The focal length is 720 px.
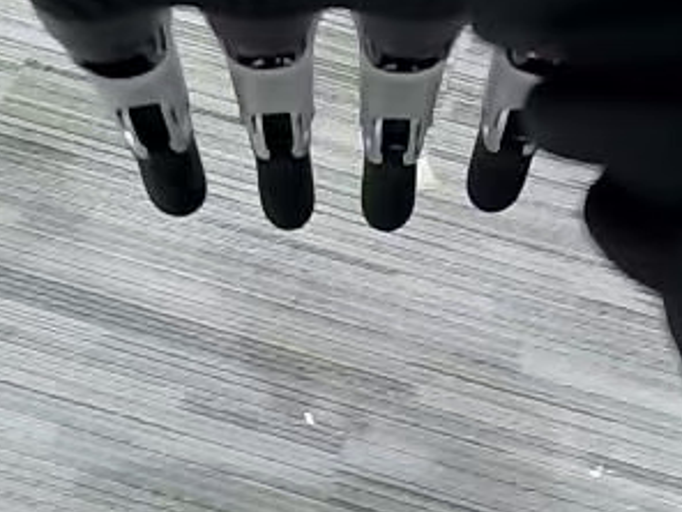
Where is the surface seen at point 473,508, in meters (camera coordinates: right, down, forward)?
(0.117, 0.222, 0.601)

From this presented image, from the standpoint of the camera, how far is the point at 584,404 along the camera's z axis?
658mm

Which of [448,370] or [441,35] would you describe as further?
[448,370]

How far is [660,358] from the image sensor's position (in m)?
0.689

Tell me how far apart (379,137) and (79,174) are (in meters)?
0.656

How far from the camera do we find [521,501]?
23.85 inches

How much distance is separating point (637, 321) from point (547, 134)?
70.9 cm

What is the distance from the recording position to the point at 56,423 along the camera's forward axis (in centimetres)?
62.6

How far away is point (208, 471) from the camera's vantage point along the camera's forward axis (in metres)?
0.609

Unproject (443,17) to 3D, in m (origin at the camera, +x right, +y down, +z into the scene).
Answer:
(0.013, -0.029, 0.094)

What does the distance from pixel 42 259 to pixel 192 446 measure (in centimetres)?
23.8

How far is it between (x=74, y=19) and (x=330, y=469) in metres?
0.563

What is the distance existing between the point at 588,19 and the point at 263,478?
598 millimetres

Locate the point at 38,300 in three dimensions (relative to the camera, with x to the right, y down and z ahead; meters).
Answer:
(-0.280, 0.044, 0.687)

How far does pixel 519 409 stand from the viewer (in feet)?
2.142

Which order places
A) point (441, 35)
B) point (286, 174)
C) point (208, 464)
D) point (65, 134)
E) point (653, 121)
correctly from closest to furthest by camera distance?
point (653, 121) → point (441, 35) → point (286, 174) → point (208, 464) → point (65, 134)

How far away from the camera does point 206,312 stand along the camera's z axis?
0.689 metres

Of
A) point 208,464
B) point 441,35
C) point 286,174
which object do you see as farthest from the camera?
point 208,464

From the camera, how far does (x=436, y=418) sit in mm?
644

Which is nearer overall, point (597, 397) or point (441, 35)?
point (441, 35)

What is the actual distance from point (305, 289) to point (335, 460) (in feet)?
0.572

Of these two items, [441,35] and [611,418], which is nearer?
[441,35]

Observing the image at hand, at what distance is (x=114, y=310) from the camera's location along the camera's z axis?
68.6 cm
